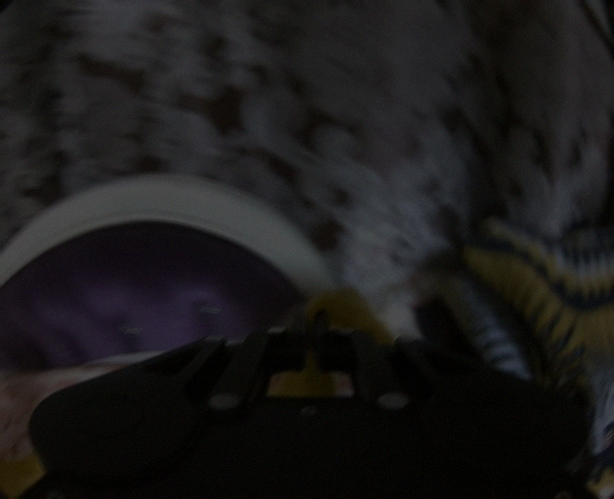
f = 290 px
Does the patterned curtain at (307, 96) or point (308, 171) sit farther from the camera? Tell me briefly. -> Probably point (308, 171).
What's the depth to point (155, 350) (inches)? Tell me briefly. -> Close to 10.8 inches.
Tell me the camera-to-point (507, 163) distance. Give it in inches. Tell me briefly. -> I'd say 8.7 inches.
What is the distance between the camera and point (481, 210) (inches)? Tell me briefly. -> Its depth is about 10.3 inches.
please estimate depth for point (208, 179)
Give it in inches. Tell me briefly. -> 10.9 inches from the camera.
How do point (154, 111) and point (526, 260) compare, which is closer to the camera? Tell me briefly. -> Point (526, 260), by the look of it.
